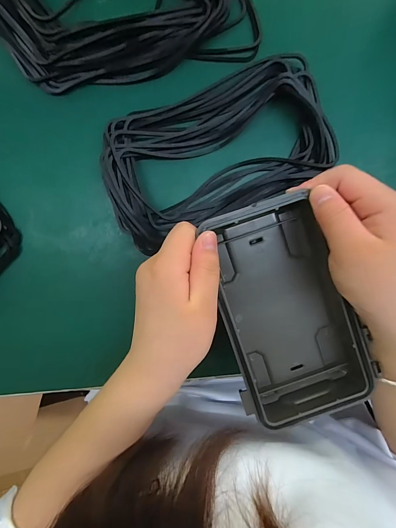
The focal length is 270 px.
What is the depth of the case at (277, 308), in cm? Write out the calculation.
Edges: (259, 202), (319, 415)
Actual size ≈ 17.9 cm
Size in the image = sqrt((319 - 259)^2 + (415 - 202)^2) = 221 px
Depth = focal length * actual size / size in the image = 270 * 17.9 / 221 = 21.9 cm
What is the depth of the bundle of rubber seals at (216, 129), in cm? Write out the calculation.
Edges: (108, 196), (321, 108)
Actual size ≈ 19.5 cm
Size in the image = sqrt((321 - 108)^2 + (196 - 108)^2) = 230 px
Depth = focal length * actual size / size in the image = 270 * 19.5 / 230 = 22.9 cm
